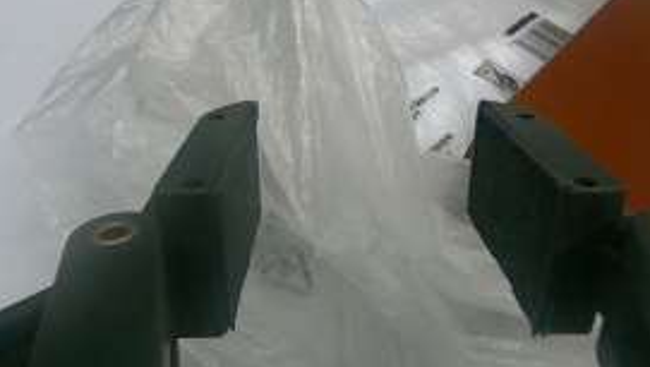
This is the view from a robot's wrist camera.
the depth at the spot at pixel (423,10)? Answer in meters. It's about 0.263 m away.
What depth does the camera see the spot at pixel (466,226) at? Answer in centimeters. 11.6 cm or so.
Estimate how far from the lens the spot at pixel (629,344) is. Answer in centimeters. Somewhere near 7.0 cm.
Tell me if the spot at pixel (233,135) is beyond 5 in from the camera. No
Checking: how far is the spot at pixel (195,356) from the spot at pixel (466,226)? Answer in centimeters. ~7.8 cm
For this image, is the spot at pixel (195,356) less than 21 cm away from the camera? Yes
